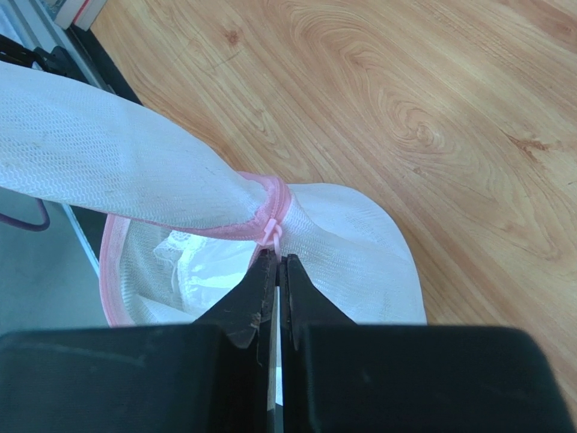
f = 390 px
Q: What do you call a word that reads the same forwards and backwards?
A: A word that reads the same in both directions is called a palindrome.
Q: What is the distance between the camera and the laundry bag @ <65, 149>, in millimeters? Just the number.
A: 109
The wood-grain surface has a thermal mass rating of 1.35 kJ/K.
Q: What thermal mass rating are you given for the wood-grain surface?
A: The wood-grain surface's thermal mass rating is 1.35 kJ/K.
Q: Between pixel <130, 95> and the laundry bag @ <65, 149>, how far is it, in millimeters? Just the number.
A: 345
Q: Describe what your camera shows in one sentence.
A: A dark two-fingered gripper is at the pink zipper of a white mesh bag with pink trim, which lies partly open on a wood-grain surface.
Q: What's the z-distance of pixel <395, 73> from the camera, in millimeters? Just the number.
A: 285
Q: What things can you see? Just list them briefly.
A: White mesh bag with pink trim, white fabric, wood-grain surface, gripper fingers, purple cord
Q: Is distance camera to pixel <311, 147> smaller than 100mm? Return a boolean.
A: false
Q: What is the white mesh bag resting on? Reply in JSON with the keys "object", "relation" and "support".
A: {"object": "white mesh bag", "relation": "on", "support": "wood-grain surface"}
